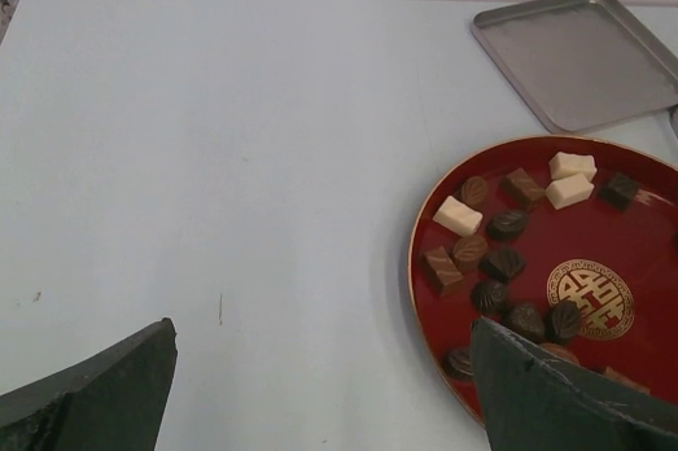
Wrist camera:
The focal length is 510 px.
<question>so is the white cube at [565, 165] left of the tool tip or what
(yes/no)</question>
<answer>no</answer>
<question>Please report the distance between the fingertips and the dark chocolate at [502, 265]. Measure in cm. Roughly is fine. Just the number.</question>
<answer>28</answer>
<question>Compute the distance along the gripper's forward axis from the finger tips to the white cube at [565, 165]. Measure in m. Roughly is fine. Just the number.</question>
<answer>0.27</answer>
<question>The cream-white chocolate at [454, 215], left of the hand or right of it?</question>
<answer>right</answer>
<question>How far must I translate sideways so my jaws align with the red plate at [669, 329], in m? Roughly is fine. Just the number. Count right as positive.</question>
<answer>0.27</answer>
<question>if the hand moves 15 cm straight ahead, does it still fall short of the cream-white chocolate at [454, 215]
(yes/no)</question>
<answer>yes</answer>
